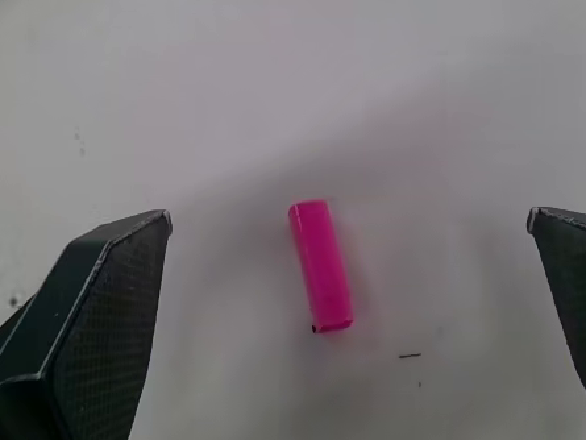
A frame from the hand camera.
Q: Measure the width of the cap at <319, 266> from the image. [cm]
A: Approx. 1.0cm
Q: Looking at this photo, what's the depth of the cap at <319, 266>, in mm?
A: Approx. 122mm
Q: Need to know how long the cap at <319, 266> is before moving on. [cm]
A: Approx. 3.2cm
